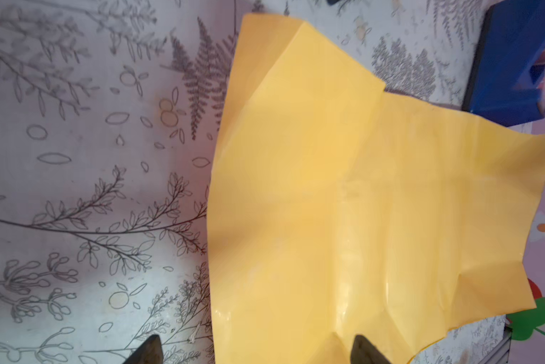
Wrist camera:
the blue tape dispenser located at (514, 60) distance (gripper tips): 42.7 cm
